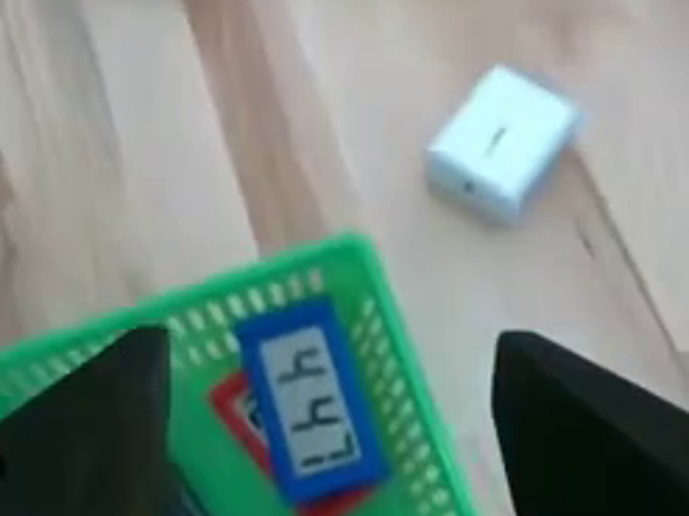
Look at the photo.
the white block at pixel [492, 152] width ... 38 mm.
